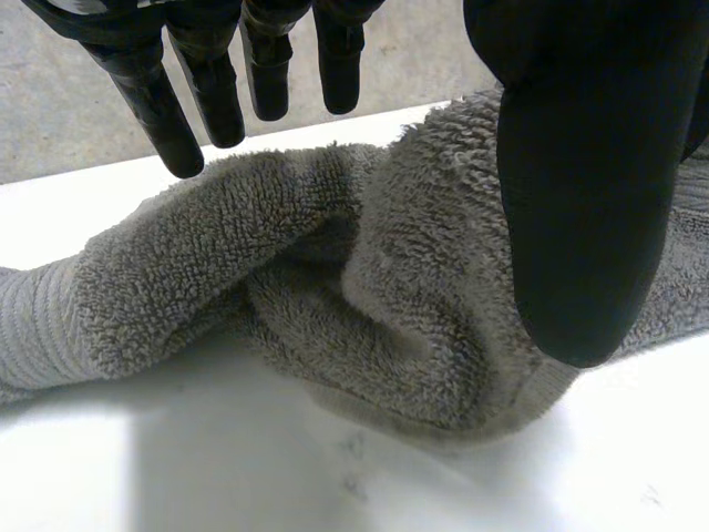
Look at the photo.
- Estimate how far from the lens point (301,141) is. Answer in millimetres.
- 699 mm
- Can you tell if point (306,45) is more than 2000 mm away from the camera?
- no
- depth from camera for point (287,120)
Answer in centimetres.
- 75.4 cm
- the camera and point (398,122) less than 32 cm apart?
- no
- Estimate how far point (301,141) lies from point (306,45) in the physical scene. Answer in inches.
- 6.8 in
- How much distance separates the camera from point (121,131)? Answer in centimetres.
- 64.5 cm
